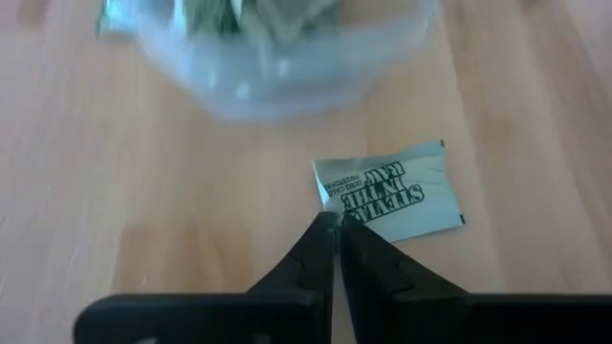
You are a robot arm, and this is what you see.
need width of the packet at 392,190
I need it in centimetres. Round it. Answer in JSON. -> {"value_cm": 3}
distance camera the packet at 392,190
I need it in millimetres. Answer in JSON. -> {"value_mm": 108}
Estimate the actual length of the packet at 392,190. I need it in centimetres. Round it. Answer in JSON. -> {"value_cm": 5}
